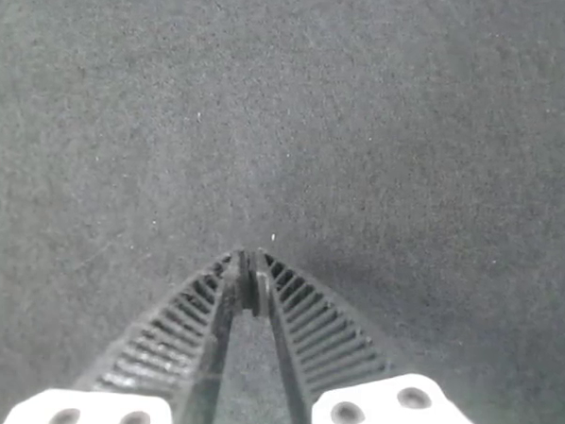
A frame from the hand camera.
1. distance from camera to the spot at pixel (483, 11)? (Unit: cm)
13.6 centimeters.
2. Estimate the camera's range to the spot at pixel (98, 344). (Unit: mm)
148 millimeters.
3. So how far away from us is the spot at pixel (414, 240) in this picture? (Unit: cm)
13.7 centimeters.
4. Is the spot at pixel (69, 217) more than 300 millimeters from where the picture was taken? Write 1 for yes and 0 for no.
0
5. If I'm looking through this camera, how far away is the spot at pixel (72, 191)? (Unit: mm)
150 millimeters.
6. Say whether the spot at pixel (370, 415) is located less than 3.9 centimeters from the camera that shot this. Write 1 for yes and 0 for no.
0
